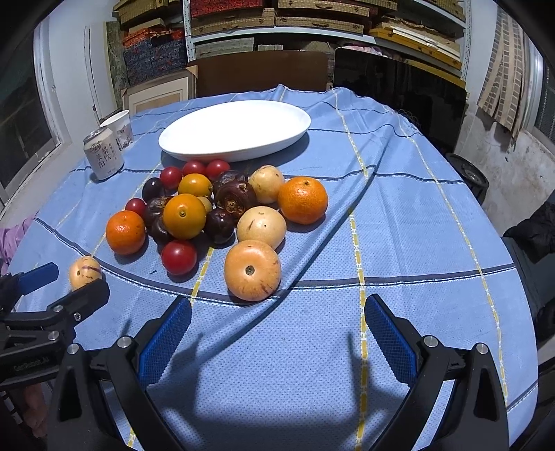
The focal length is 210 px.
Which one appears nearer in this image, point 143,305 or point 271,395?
point 271,395

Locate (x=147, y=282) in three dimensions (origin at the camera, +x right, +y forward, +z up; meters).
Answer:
(-0.120, 0.165, -0.042)

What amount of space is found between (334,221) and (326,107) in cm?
39.0

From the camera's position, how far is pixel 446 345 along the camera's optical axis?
0.393 feet

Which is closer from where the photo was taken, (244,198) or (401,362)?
(401,362)

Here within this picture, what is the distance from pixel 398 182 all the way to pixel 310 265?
0.184m

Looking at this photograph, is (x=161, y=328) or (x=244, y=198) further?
(x=244, y=198)

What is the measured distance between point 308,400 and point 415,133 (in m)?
0.502

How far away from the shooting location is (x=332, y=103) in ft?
1.528

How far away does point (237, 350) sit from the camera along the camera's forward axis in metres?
0.132

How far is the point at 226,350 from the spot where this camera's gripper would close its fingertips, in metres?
0.058

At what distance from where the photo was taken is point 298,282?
0.550ft

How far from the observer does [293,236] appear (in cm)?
19.7

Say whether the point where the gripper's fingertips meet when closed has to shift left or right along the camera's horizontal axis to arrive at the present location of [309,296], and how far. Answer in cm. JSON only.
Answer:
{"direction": "right", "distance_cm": 2.2}

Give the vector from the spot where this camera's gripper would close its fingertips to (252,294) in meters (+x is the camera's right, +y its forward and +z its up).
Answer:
(-0.020, 0.013, -0.003)

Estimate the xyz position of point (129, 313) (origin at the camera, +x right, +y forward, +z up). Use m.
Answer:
(-0.130, 0.144, -0.067)

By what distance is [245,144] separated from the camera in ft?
1.012

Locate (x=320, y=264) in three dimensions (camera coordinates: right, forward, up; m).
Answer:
(0.035, 0.178, -0.024)

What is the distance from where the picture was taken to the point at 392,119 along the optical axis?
0.410 metres

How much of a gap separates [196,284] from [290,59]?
1357mm

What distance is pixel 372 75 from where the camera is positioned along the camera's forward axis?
2.317 m

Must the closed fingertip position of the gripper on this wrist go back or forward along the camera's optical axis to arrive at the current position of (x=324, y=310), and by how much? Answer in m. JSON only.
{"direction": "forward", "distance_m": 0.022}

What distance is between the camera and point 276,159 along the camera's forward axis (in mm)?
287

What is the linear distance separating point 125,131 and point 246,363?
1.550 feet

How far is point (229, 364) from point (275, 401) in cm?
4.0

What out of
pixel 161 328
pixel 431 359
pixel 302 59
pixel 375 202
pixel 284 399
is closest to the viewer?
pixel 431 359

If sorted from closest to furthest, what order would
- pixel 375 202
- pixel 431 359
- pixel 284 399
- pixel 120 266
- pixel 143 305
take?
pixel 431 359 < pixel 284 399 < pixel 143 305 < pixel 120 266 < pixel 375 202
